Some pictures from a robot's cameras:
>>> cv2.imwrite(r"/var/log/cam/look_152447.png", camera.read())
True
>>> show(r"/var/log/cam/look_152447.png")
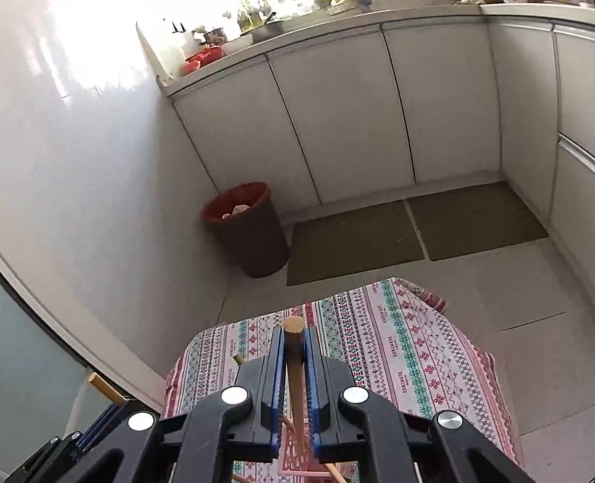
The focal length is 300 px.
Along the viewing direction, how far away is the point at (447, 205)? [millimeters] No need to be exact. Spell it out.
One thousand one hundred twelve millimetres.
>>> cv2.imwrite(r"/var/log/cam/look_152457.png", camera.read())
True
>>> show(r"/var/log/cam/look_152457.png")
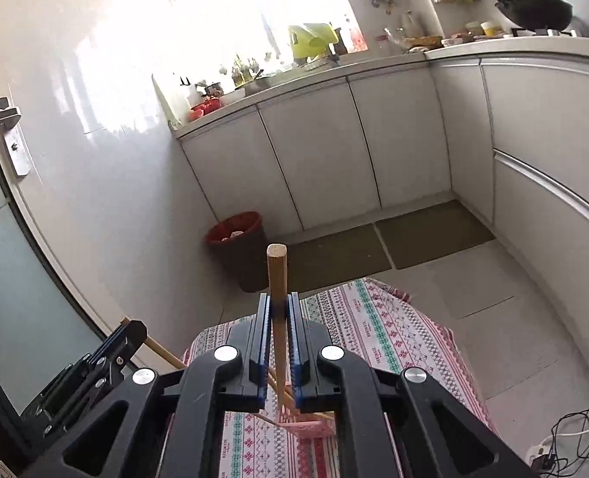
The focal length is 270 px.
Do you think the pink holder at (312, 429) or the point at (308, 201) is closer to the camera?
The pink holder at (312, 429).
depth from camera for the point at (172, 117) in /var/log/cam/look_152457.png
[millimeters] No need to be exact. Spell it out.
One thousand twenty-nine millimetres.
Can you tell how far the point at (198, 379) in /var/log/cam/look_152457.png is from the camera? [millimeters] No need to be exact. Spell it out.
Sixty-two millimetres.
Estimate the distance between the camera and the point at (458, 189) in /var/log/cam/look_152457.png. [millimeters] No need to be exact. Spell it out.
One thousand one hundred seven millimetres.
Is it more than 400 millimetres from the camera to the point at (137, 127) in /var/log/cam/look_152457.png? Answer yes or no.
Yes.
